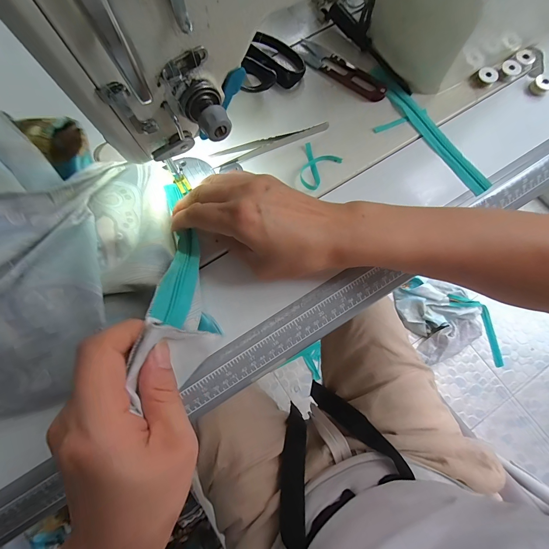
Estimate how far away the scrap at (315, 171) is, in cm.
29.0
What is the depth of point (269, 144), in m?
0.295
